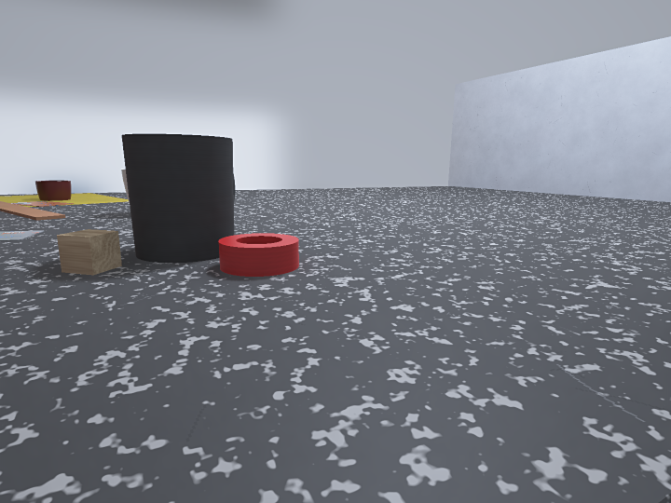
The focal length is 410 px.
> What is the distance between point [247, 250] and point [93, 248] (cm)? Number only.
10
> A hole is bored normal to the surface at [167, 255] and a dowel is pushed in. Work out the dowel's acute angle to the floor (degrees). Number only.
1
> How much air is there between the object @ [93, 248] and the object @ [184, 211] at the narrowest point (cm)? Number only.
2
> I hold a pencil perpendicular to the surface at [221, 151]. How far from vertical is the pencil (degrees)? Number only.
89
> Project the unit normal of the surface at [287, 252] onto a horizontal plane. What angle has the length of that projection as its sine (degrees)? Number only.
90
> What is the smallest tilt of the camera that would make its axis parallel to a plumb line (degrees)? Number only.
78
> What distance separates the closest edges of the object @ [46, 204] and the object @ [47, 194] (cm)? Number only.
1
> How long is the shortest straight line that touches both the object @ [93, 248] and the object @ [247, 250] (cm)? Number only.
7
